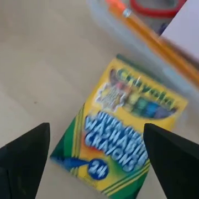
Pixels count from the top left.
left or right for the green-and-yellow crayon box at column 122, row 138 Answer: right
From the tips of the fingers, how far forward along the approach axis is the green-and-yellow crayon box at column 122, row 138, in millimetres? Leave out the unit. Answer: 28
